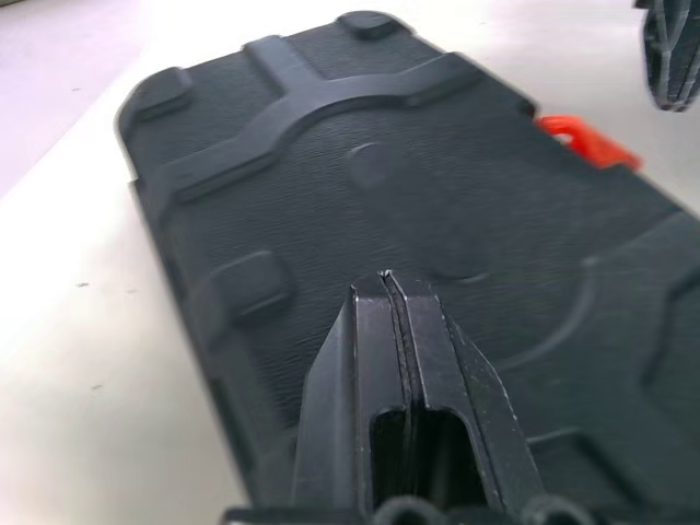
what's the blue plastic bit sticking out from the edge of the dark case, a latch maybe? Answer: That bit is red-orange rather than blue, and it could be a latch, though I can't tell for sure.
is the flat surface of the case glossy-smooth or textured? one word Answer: Textured
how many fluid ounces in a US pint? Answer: A US pint is 16 US fluid ounces.
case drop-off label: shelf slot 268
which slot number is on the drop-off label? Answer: Slot 268
Compute the depth of the spot at <361, 209> in camera coordinates. (in millimetres) Answer: The estimated depth of the spot at <361, 209> from the camera is 121 mm.
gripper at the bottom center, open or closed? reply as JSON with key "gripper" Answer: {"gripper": "closed"}
